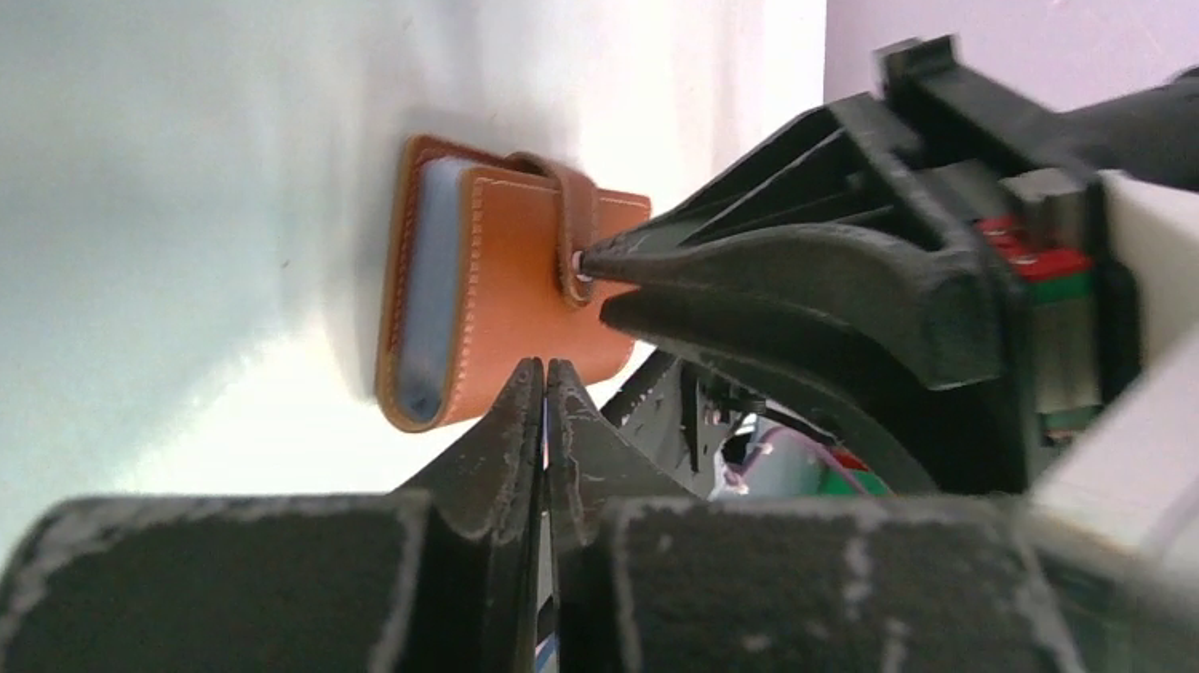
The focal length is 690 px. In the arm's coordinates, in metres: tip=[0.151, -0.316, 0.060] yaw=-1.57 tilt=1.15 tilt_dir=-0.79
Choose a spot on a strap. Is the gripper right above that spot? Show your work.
Strap: at (574, 186)
Going straight down, the gripper lands at: (544, 374)
Offset right in the image ≈ 0.057 m
Offset up in the image ≈ 0.039 m
Image right, in the arm's axes = (cos(yaw), sin(yaw)) = (cos(-1.57), sin(-1.57)) = (0.001, -1.000)
Image up, in the arm's axes = (-sin(yaw), cos(yaw)) = (1.000, 0.001)
Move = offset right · image right + offset up · image up = 0.057 · (0.001, -1.000) + 0.039 · (1.000, 0.001) = (0.039, -0.057) m
New position = tip + move = (0.151, -0.316) + (0.039, -0.057) = (0.190, -0.373) m
Length of the move = √(0.039² + (-0.057)²) = 0.069 m
Lined up (within 0.02 m)? 0.069 ≥ 0.02, so no
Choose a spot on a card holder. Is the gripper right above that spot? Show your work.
Card holder: at (489, 301)
Going straight down, the gripper lands at: (544, 374)
Offset right in the image ≈ 0.015 m, after correcting for the viewing angle (in raw pixels, the point is left of the landing spot)
Offset up in the image ≈ 0.011 m
Image right, in the arm's axes = (cos(yaw), sin(yaw)) = (cos(-1.57), sin(-1.57)) = (0.001, -1.000)
Image up, in the arm's axes = (-sin(yaw), cos(yaw)) = (1.000, 0.001)
Move = offset right · image right + offset up · image up = 0.015 · (0.001, -1.000) + 0.011 · (1.000, 0.001) = (0.011, -0.015) m
New position = tip + move = (0.151, -0.316) + (0.011, -0.015) = (0.162, -0.331) m
Length of the move = √(0.011² + (-0.015)²) = 0.019 m
Lined up (within 0.02 m)? 0.019 < 0.02, so yes
